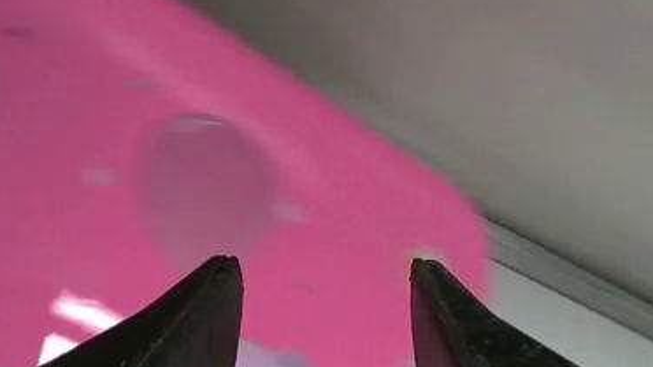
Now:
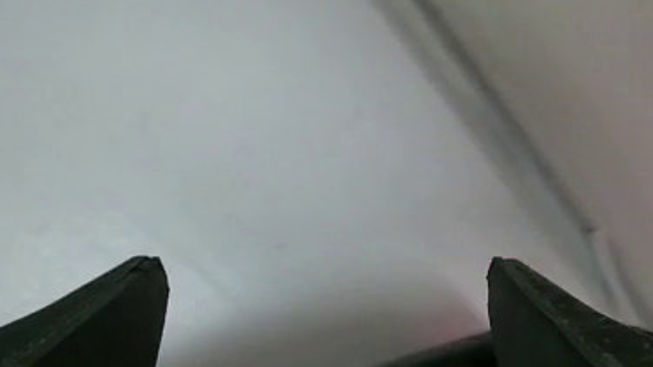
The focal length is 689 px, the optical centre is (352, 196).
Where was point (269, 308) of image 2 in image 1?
hidden
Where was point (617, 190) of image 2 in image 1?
[431, 145]
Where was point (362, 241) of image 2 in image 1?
hidden
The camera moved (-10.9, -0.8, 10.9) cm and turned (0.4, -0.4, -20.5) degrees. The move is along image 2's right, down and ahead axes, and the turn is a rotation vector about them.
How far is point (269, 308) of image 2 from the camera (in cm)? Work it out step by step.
Same point in image 1: hidden, so can't triangulate
Estimated depth ≈ 37.2 cm
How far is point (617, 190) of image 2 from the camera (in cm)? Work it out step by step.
Same point in image 1: (431, 145)
Lens distortion: small
With the camera's turn undone = (431, 145) rotated by (-0.4, 0.4, 20.5) degrees = (448, 181)
Disparity in x = 448 − 617 = -169 px
Pixels from centre = 448 − 352 = 96 px
Depth = (focal length × move right − pixels from centre × move ahead) ÷ disparity = (689 × (-10.9) − 96 × 10.9) ÷ (-169) = (-7510.1 − 1046.4) ÷ (-169) = -8556.5 ÷ (-169) = 50.6 cm
